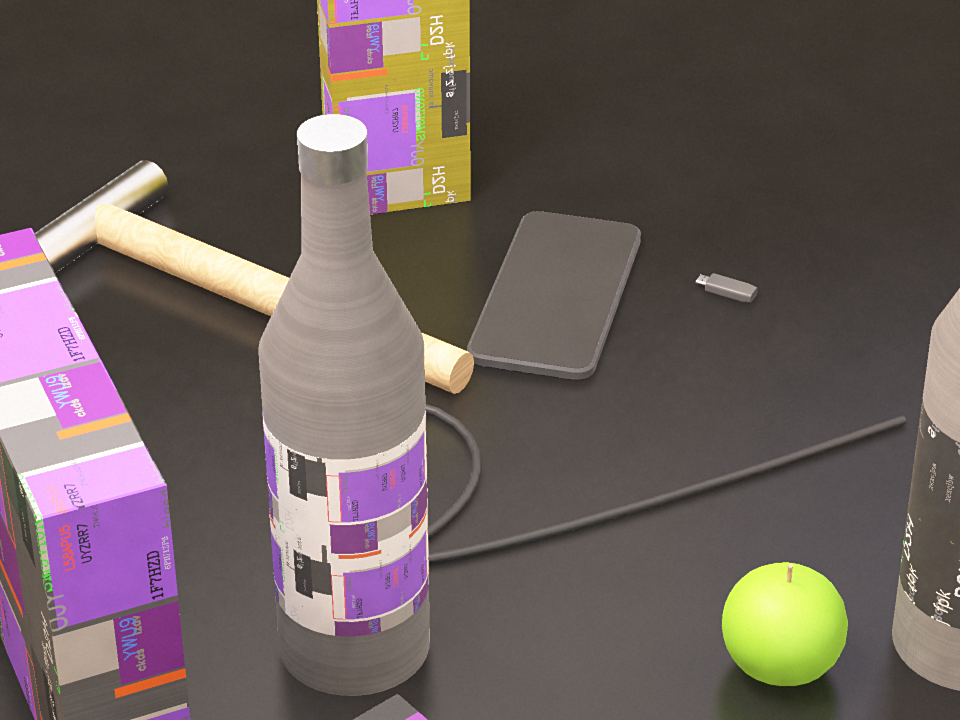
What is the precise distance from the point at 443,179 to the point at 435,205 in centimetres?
1.9

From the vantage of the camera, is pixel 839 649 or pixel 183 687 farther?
pixel 839 649

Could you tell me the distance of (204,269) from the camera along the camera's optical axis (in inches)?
58.80

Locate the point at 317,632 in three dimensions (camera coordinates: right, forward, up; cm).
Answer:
(-7.8, 121.6, -13.1)

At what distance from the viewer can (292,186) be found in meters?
1.601

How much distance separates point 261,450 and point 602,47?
1.591 feet

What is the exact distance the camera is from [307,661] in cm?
123.3

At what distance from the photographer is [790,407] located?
1.419 m

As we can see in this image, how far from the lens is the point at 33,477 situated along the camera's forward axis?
3.525 ft

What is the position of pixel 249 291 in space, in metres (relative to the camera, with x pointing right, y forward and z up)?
(-0.135, 1.478, 0.040)

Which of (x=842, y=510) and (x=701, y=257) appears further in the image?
(x=701, y=257)

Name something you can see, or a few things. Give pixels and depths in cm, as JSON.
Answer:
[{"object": "bottle", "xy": [345, 439], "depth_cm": 114.0}]

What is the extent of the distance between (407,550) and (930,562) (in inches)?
9.85

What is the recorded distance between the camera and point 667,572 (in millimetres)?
1309

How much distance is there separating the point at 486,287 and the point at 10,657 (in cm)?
40.0

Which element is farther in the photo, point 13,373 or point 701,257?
point 701,257

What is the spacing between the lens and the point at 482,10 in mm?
1782

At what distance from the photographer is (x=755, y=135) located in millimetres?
1649
